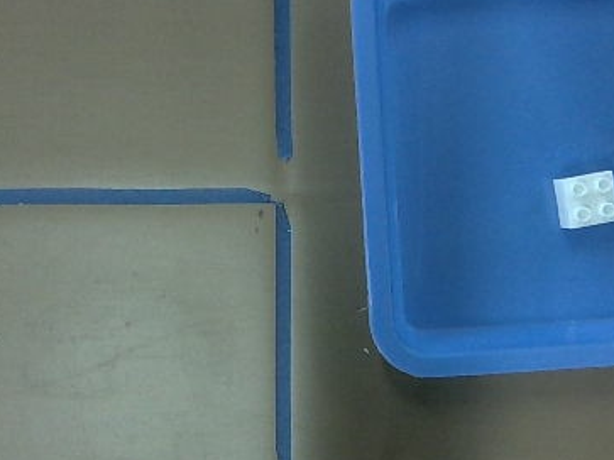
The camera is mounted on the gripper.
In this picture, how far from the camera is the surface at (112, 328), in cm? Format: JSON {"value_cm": 51.3}
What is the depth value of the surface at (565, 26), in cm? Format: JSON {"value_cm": 50.5}
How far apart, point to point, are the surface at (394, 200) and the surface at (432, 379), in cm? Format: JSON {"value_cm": 12.1}
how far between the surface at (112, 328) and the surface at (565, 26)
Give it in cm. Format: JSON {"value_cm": 35.3}
